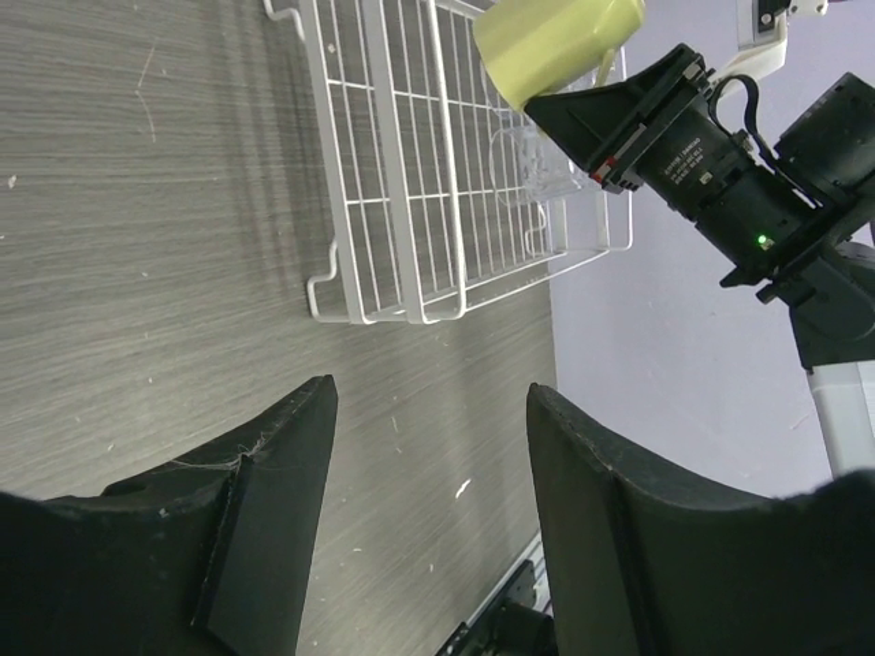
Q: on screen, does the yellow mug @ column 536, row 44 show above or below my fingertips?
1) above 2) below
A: 1
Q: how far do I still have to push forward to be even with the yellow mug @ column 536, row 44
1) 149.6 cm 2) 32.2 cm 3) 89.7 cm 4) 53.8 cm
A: 2
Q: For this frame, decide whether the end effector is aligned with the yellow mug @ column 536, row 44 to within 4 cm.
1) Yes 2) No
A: 2
